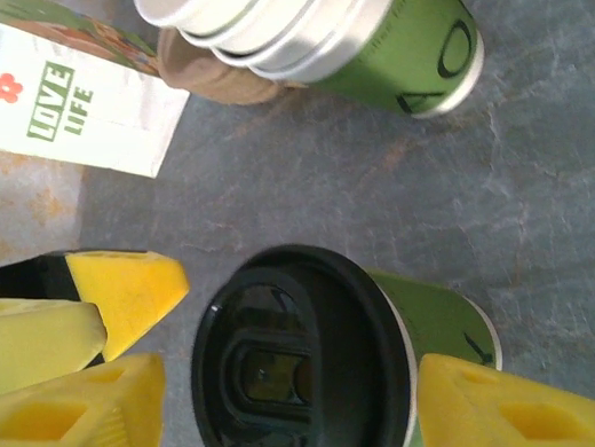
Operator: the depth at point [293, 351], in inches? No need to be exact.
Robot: I'd estimate 5 inches.
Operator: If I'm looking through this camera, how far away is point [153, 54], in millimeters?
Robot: The camera is 538 millimeters from point [153, 54].
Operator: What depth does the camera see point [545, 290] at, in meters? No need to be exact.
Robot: Depth: 0.20 meters.
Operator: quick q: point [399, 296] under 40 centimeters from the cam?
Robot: yes
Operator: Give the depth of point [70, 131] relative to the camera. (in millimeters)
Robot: Estimated at 413 millimeters.
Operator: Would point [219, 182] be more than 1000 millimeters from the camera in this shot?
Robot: no
